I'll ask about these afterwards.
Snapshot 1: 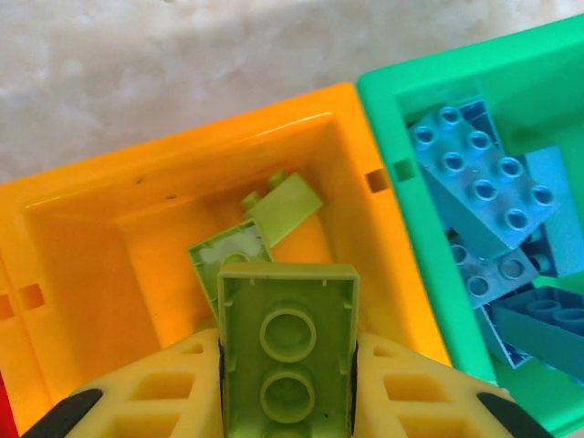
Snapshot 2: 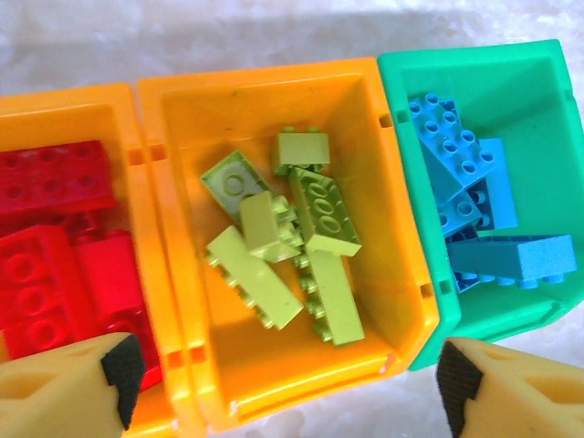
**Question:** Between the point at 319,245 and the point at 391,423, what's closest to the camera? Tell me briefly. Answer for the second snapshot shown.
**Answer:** Closer: the point at 319,245

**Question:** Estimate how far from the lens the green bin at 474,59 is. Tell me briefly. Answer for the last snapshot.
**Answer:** 0.198 m or so.

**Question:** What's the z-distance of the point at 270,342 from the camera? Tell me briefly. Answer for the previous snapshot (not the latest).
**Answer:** Depth: 0.078 m.

